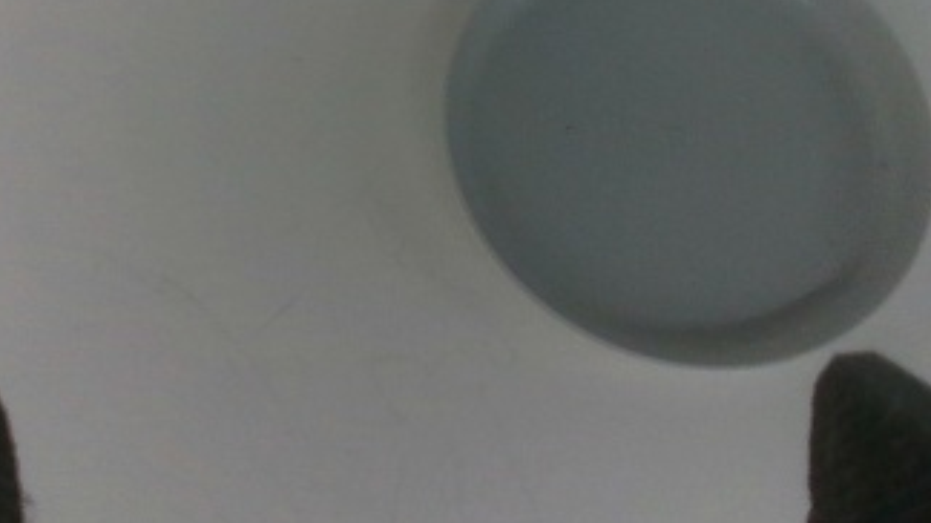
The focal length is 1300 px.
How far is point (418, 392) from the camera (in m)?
0.466
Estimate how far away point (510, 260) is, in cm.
48.1
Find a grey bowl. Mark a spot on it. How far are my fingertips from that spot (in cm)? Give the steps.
Where the fingertips would meet: pixel (424, 471), depth ≈ 11.9 cm
Grey bowl: pixel (691, 119), depth ≈ 51.6 cm
Forward = object depth − fingertip depth = 51.6 − 11.9 = 39.7 cm
Right of the fingertips ≈ 11.9 cm
Down from the fingertips ≈ -3.6 cm
Straight-line distance = √(forward² + right² + down²) = √(39.7² + 11.9² + (-3.6)²) = 41.6 cm
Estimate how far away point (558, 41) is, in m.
0.525
